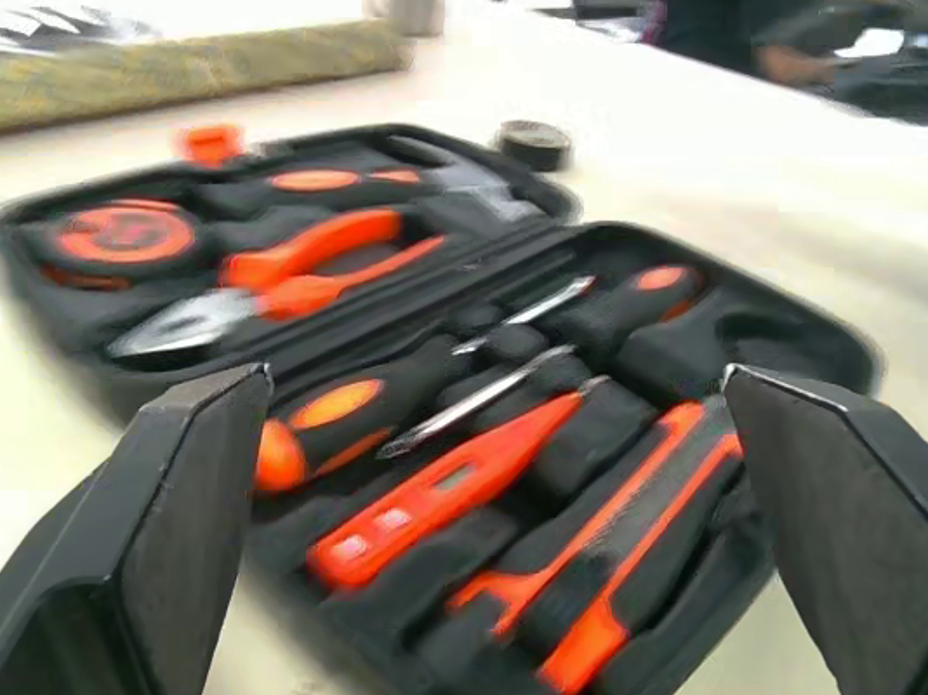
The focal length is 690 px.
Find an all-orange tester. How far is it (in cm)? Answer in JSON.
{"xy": [445, 482], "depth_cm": 19.5}
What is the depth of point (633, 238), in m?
0.34
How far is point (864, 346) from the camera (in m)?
0.27
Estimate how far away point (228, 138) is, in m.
0.35
